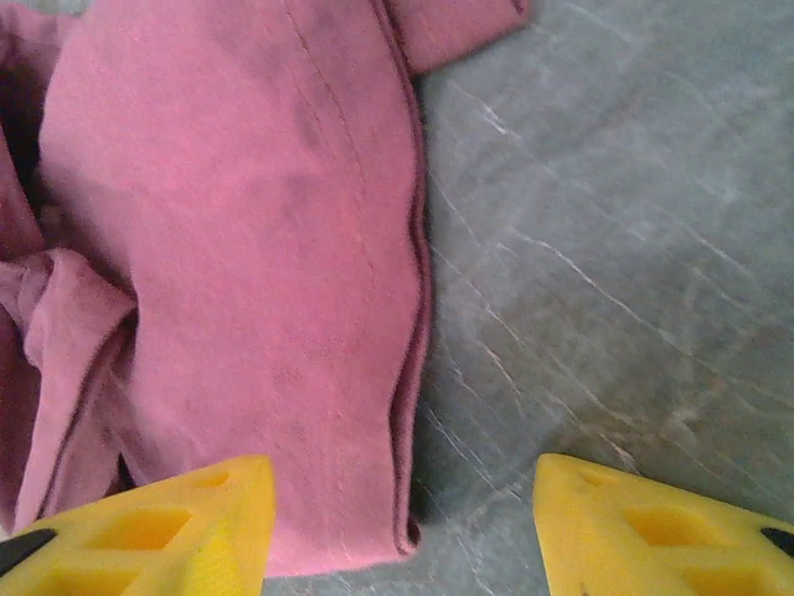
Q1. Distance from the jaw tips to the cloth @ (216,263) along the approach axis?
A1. 66 millimetres

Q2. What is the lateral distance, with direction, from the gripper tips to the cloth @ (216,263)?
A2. left: 56 millimetres

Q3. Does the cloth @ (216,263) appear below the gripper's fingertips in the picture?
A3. no

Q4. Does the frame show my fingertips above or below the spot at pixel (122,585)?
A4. above

